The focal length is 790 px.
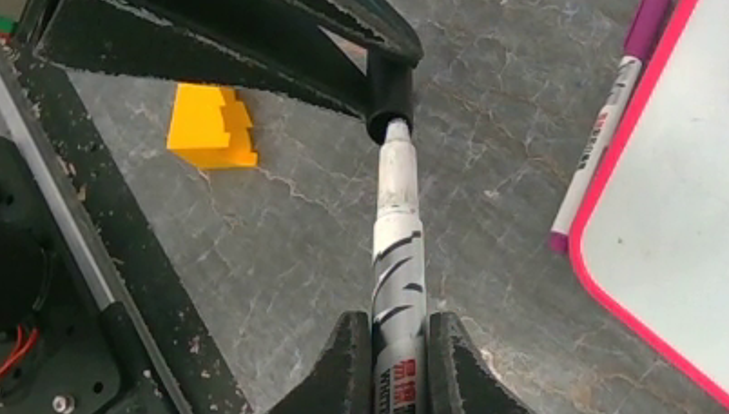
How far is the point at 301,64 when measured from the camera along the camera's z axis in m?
0.192

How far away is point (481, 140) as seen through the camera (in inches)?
15.52

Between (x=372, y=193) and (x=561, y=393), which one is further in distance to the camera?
(x=372, y=193)

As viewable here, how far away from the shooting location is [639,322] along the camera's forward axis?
317 mm

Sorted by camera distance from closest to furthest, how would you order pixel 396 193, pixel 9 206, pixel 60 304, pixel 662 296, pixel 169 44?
pixel 396 193 < pixel 169 44 < pixel 662 296 < pixel 60 304 < pixel 9 206

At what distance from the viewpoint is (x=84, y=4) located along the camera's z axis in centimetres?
17.2

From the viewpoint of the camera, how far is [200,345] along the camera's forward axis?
425 mm

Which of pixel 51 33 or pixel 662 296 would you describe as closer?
pixel 51 33

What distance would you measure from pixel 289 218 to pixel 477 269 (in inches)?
4.28

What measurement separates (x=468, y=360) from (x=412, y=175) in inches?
2.29

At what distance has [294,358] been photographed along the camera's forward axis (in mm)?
395

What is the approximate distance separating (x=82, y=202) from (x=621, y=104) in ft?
1.048

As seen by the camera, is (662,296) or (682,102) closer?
(682,102)

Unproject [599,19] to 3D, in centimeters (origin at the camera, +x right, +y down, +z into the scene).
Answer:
(11.9, -9.4, 39.1)

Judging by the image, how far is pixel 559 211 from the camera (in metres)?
0.358

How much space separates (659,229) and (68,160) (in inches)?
14.36

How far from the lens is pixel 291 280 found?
0.410 meters

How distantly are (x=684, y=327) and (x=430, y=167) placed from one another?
15.1cm

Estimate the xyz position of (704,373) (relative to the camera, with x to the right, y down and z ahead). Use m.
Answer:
(0.136, 0.066, 0.301)

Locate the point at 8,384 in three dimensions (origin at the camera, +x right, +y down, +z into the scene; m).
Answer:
(-0.199, 0.100, 0.447)

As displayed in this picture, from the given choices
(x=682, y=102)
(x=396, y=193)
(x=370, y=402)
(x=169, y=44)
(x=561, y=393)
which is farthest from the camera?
(x=561, y=393)

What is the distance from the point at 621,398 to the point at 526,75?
16.6cm

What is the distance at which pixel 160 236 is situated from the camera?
0.450 metres
